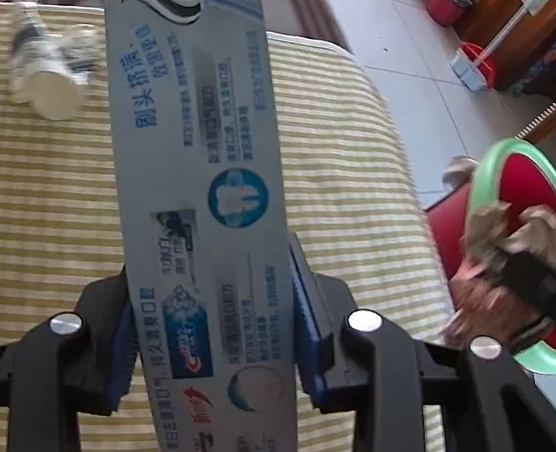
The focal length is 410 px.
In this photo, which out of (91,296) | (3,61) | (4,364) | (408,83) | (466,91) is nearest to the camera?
(4,364)

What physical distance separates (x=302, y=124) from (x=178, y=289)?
0.268 metres

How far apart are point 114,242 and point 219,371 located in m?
0.171

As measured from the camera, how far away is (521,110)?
2.100 m

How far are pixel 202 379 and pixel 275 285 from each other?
0.029 metres

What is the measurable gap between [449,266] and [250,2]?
0.324 m

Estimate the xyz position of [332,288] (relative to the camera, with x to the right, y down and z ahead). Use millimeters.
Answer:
(13, 15, 98)

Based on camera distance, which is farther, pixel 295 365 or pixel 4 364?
pixel 295 365

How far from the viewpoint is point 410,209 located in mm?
351

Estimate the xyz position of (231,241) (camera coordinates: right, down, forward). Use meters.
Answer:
(-0.010, 0.003, 0.089)

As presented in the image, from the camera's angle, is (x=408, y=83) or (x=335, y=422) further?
(x=408, y=83)

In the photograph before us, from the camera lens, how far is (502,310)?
15.7cm

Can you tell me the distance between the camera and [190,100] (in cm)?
8.2

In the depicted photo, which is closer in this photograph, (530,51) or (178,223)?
(178,223)

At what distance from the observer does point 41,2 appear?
0.895 feet

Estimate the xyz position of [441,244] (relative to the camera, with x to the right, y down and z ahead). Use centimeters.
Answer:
(15.4, 2.3, 36.9)

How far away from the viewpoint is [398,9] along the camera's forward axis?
6.449 feet

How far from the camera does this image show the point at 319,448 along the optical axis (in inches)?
9.58

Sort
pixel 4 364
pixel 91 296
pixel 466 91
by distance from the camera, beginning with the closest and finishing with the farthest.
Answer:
1. pixel 4 364
2. pixel 91 296
3. pixel 466 91

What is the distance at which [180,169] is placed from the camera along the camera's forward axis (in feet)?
0.276

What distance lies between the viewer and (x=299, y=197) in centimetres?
30.6

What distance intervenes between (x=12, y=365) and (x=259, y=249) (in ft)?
0.192

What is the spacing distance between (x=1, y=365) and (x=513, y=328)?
180mm
